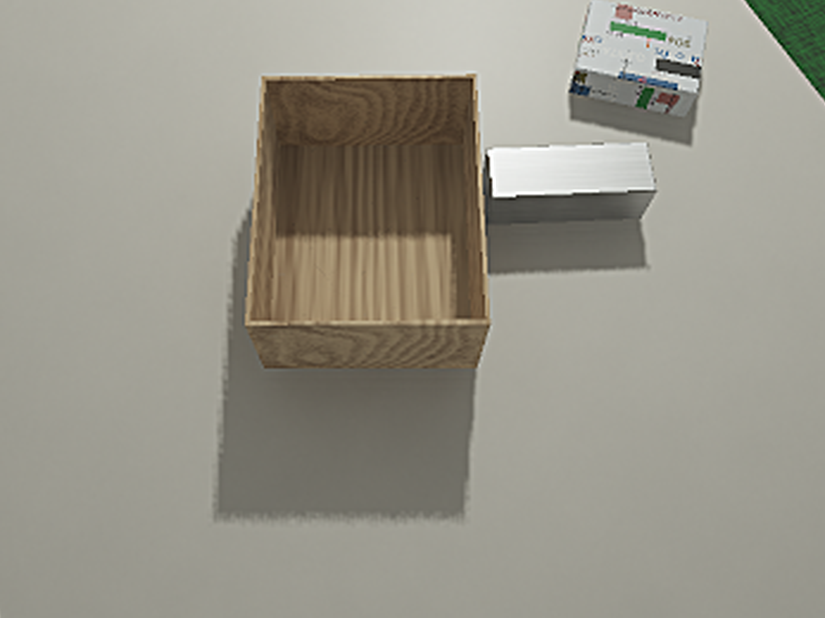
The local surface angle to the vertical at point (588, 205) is 1 degree.
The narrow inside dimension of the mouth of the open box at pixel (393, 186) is 4.2 inches.
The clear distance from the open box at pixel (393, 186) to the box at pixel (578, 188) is 0.3 inches.
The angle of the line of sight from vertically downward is 21 degrees.
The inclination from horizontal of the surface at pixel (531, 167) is 0 degrees.
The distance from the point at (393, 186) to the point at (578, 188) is 4.1 inches.
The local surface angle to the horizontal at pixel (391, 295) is 0 degrees.
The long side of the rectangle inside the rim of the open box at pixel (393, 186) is 5.3 inches.
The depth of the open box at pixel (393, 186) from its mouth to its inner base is 2.6 inches.
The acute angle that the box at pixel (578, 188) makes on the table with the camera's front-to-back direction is 83 degrees.
